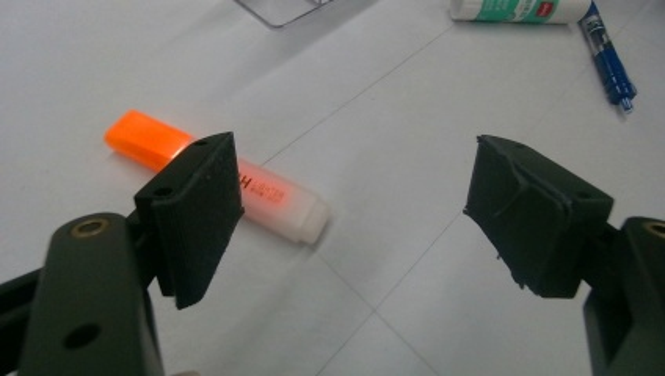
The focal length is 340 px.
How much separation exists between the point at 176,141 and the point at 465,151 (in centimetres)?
15.9

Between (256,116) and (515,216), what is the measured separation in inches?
6.02

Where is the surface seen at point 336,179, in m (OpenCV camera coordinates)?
(0.002, -0.005, 0.183)

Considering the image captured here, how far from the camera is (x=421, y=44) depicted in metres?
0.241

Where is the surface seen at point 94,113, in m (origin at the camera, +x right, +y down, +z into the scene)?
(-0.135, -0.043, 0.192)

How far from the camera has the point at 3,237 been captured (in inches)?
6.08

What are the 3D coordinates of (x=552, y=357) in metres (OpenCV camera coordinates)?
(0.096, 0.074, 0.148)

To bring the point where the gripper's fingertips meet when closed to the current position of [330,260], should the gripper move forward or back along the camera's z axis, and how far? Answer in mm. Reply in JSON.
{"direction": "forward", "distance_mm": 54}

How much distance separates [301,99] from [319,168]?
5.1cm

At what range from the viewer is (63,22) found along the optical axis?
0.741 feet

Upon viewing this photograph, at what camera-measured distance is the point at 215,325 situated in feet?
0.473

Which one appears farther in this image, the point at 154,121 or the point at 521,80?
the point at 521,80

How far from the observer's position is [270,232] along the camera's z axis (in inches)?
6.54

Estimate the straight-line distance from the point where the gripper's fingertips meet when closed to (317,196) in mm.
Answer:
57

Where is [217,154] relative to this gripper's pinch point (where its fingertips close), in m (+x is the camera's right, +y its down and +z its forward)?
(-0.037, -0.005, -0.014)

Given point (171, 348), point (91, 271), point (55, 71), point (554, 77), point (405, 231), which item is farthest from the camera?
point (554, 77)

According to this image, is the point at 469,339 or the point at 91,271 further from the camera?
the point at 469,339

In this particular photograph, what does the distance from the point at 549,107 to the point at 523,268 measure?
0.590 ft

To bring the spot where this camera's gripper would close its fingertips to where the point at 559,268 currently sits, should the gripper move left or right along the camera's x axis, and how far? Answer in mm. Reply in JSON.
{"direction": "right", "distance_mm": 47}

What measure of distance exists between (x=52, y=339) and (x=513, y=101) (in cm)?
24.7

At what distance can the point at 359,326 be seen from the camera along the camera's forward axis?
0.487 feet

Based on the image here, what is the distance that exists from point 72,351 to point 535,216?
92 millimetres

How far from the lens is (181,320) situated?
0.144m

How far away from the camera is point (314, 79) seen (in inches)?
8.56

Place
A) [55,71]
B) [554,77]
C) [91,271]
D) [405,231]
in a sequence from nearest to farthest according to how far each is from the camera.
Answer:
[91,271], [405,231], [55,71], [554,77]

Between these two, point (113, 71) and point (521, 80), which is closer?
point (113, 71)

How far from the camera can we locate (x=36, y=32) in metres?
0.219
